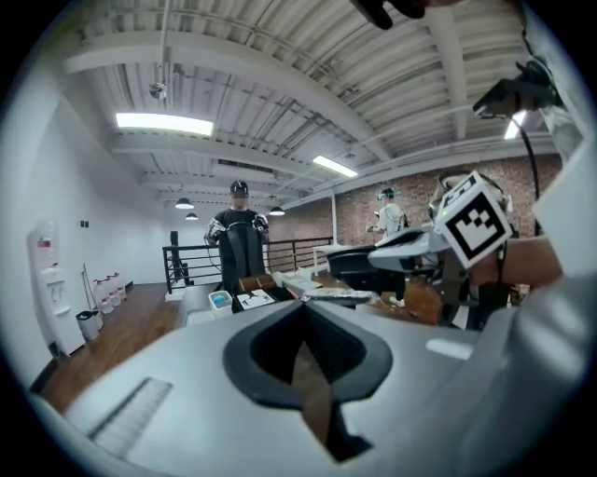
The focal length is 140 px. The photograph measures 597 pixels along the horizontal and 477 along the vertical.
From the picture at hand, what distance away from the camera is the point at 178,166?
2.641 metres

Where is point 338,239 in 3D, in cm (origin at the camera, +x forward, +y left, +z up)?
(424.9, -125.5, -13.4)

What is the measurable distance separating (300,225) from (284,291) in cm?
483.7

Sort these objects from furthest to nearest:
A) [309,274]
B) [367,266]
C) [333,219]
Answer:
[333,219]
[309,274]
[367,266]

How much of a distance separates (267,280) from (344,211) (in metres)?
3.731

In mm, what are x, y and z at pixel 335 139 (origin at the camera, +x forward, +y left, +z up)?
(2360, -730, 1869)

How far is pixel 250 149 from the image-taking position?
8.292 feet

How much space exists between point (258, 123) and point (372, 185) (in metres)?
2.985

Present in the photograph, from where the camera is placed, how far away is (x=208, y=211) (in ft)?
15.946

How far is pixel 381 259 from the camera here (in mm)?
188

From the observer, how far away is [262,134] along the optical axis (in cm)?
215.3

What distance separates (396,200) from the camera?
285.1 centimetres

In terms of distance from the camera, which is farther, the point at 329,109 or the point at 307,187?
the point at 307,187

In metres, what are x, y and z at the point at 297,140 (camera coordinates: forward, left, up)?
(2.387, 0.009, 1.830)

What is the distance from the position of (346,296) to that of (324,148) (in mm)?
3064

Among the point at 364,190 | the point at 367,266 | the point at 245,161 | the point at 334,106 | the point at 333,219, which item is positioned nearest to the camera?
the point at 367,266

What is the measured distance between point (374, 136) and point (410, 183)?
5.169ft

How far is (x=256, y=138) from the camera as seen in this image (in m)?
2.244

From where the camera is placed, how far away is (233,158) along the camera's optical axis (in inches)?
94.41

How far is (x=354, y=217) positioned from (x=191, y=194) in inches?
222.10

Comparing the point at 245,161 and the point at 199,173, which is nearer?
the point at 245,161

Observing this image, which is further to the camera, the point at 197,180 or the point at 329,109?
the point at 197,180

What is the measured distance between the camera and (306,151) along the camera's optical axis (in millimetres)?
2806
